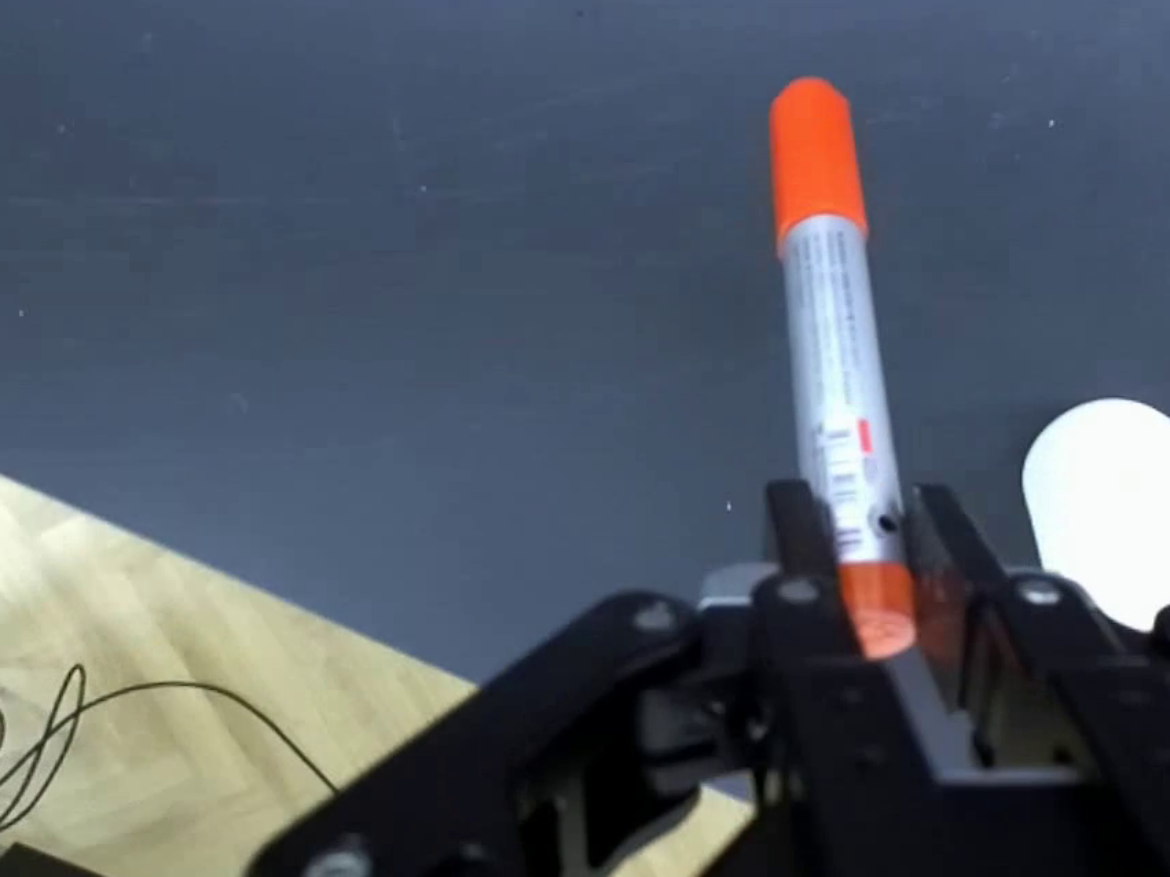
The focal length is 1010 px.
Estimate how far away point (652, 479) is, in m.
0.406
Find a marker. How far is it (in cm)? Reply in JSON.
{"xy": [817, 184], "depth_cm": 20.9}
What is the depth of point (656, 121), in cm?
35.9
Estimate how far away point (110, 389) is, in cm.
41.9
